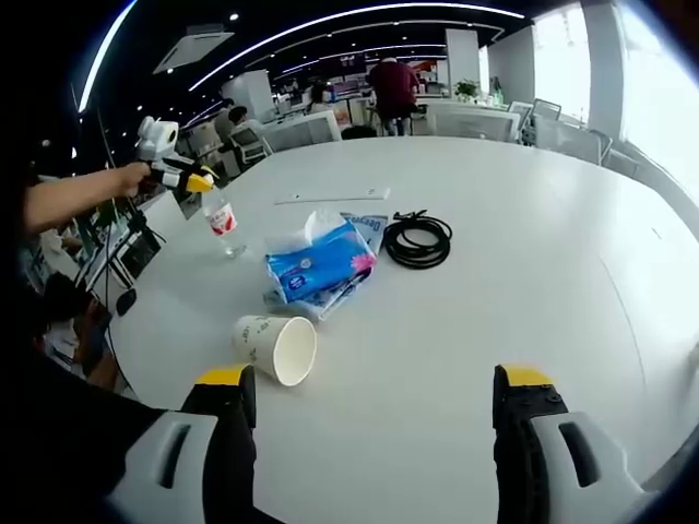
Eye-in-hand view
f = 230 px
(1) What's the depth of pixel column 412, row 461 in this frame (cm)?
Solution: Roughly 16.2 cm.
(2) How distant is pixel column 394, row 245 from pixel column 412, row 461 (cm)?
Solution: Roughly 30.2 cm.
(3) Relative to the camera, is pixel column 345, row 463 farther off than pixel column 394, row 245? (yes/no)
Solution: No.
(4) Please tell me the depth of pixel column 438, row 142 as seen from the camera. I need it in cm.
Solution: Roughly 81.8 cm.
